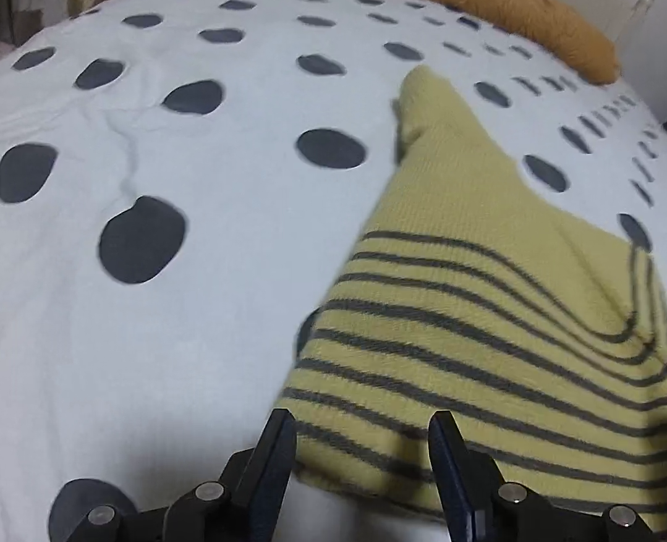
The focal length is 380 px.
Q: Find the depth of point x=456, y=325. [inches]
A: Point x=456, y=325 appears at a camera distance of 6.3 inches.
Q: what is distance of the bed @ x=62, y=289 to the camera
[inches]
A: The camera is separated from the bed @ x=62, y=289 by 7.0 inches.
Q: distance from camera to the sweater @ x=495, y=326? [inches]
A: The sweater @ x=495, y=326 lies at roughly 6.4 inches from the camera.
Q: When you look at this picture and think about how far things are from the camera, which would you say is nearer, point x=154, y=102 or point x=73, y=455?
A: In this photo, of point x=154, y=102 and point x=73, y=455, the one closer to the camera is point x=73, y=455.
